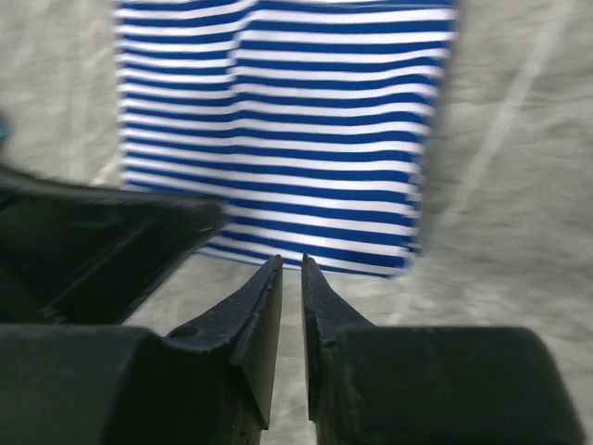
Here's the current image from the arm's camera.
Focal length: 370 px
The point at x=530, y=202 to the point at x=85, y=148, how far, in cm? Round it. Just the number. 32
Give the depth of the point at x=530, y=202 relative to the camera. Measure in cm. Round it. Just the number. 18
How far is the point at x=413, y=295 from me, looking through this camera, in cm? Round it. Just the number. 21
